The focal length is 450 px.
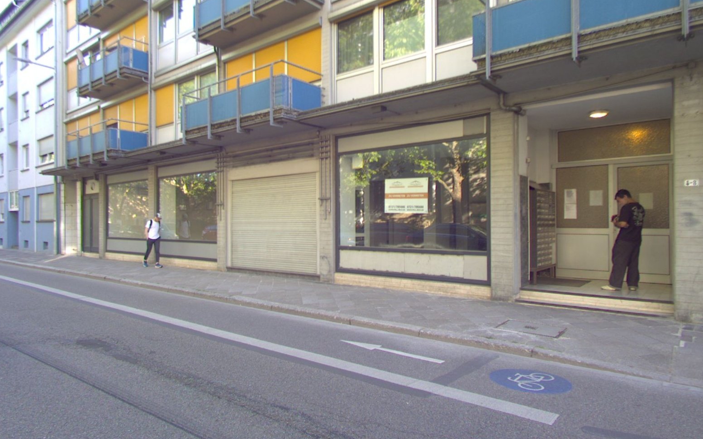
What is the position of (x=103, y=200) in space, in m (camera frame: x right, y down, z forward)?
(-10.13, -0.74, 17.60)

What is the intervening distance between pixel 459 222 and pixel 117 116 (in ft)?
48.2

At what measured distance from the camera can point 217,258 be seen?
42.8 feet

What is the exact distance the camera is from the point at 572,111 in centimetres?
855

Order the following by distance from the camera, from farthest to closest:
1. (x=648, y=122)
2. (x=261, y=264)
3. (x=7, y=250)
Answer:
(x=7, y=250) > (x=261, y=264) > (x=648, y=122)

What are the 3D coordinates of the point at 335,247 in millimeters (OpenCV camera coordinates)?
(-384, 633, 10454)

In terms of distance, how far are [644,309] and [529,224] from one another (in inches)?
84.0

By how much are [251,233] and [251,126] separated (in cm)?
327

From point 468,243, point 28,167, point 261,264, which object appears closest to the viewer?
point 261,264

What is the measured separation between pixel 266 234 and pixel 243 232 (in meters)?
0.98

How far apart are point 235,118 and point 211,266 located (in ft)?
16.2

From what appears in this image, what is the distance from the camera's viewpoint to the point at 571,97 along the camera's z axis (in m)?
7.72

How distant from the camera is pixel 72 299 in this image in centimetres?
907

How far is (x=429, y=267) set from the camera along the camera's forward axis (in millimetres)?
9071

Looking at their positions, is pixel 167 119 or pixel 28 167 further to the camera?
pixel 28 167

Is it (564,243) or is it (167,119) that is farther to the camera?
(167,119)

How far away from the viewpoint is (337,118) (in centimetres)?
967

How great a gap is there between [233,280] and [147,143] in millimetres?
6836

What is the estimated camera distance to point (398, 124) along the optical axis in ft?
30.9

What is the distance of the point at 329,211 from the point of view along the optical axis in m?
10.4

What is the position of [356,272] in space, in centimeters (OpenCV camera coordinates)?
(9, 115, 1014)

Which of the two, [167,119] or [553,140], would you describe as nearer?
[553,140]

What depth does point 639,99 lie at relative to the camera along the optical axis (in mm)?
7767
